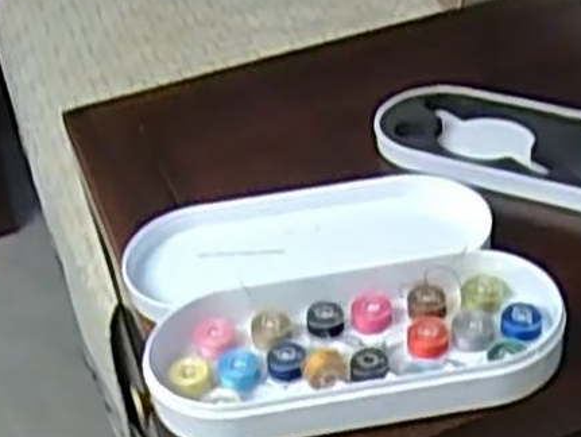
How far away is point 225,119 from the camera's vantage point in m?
0.679

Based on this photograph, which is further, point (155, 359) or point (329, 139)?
point (329, 139)

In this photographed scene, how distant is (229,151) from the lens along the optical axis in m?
0.659

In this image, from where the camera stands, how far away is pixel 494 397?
45.1 centimetres

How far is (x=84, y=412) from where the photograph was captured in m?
1.254

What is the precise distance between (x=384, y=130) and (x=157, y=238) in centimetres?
15.3

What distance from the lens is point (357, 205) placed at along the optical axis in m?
0.579

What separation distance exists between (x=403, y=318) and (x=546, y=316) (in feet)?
0.229

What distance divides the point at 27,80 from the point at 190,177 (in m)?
0.542

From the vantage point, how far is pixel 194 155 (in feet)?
2.149

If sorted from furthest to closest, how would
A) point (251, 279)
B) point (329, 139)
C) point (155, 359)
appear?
1. point (329, 139)
2. point (251, 279)
3. point (155, 359)

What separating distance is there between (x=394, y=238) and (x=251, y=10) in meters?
0.613

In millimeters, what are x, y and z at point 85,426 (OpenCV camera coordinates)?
(-245, 250, 1234)

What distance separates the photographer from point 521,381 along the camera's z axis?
0.449 metres

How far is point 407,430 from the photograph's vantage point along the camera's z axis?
451 mm

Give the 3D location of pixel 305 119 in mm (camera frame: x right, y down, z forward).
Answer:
(10, -63, 670)

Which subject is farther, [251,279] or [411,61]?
[411,61]

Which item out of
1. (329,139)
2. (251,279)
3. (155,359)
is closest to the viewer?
(155,359)

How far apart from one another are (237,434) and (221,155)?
0.819 feet

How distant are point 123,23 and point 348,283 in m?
0.724

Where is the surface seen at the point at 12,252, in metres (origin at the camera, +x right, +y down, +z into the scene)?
(-0.412, 0.052, 1.558)

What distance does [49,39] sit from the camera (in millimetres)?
1152
